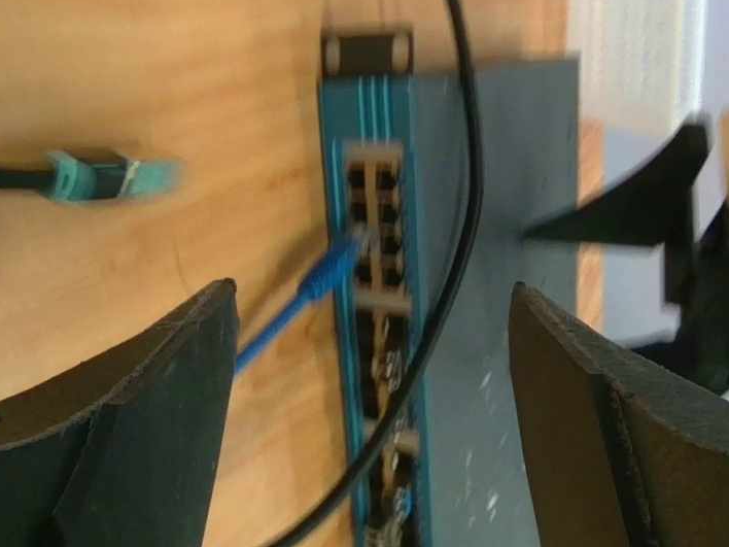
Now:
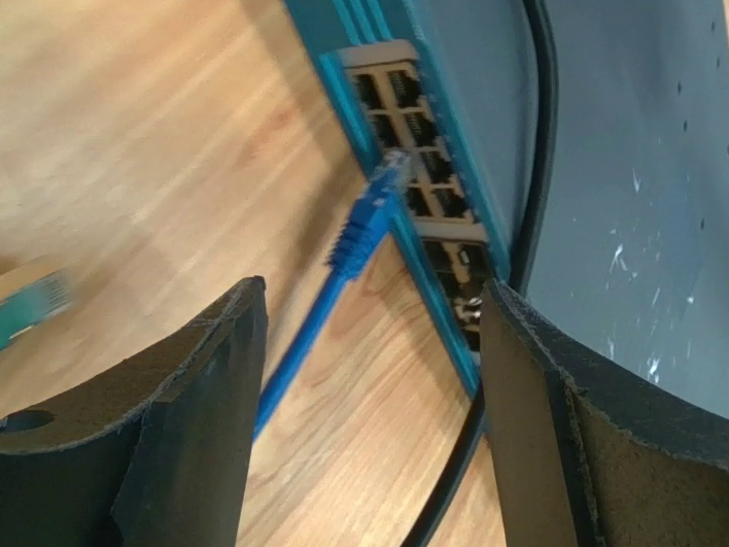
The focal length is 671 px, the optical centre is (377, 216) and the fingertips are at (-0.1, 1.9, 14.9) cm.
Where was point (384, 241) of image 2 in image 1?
[329, 295]
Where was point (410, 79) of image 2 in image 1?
[391, 172]
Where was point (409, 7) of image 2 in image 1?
[410, 122]
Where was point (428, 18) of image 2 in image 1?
[416, 135]
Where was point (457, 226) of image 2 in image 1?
[389, 295]
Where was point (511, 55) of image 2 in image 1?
[455, 185]
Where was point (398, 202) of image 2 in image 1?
[352, 265]
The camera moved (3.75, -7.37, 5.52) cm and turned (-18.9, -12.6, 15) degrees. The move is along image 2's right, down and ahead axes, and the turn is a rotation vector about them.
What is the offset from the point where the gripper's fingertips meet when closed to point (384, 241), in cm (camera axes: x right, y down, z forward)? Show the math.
In image 1: (329, 295)
Lens distortion: small
With the camera's turn undone = (329, 295) rotated by (18.9, 12.6, -15) degrees = (470, 63)
Disparity in y = 63 − 241 = -178 px
Pixels from centre = 63 − 216 = -153 px
Depth = (focal length × move down − pixels from centre × move ahead) / disparity = (671 × (-7.37) − (-153) × 5.52) / (-178) = (-4945.27 − (-844.56)) / (-178) = -4100.71 / (-178) = 23.0 cm
Right of the camera = (x − centre x) × depth / focal length = (384 − 377) × 23.0 / 671 = 0.2 cm
Down from the camera = (y − centre y) × depth / focal length = (241 − 216) × 23.0 / 671 = 0.9 cm
Offset = (right, down, depth) − fingertips = (0.2, 0.9, 23.0) − (-0.1, 1.9, 14.9) = (0.3, -1.0, 8.1) cm
Is that point where the fingertips would close? no
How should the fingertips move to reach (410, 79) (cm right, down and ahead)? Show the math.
In image 1: (391, 172)
Lens distortion: small
With the camera's turn undone = (391, 172) rotated by (18.9, 12.6, -15) degrees = (504, -90)
Disparity in y = -90 − 79 = -169 px
Pixels from centre = -90 − 216 = -306 px
Depth = (focal length × move down − pixels from centre × move ahead) / disparity = (671 × (-7.37) − (-306) × 5.52) / (-169) = (-4945.27 − (-1689.12)) / (-169) = -3256.15 / (-169) = 19.3 cm
Right of the camera = (x − centre x) × depth / focal length = (410 − 377) × 19.3 / 671 = 0.9 cm
Down from the camera = (y − centre y) × depth / focal length = (79 − 216) × 19.3 / 671 = -3.9 cm
Offset = (right, down, depth) − fingertips = (0.9, -3.9, 19.3) − (-0.1, 1.9, 14.9) = (1.0, -5.8, 4.4) cm
Is that point where the fingertips would close? no
